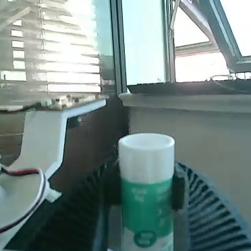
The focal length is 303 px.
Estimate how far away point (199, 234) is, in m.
0.09
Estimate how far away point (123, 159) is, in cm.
11.7
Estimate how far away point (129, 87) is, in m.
0.73
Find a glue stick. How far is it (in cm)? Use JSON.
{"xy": [145, 200], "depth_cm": 11.4}
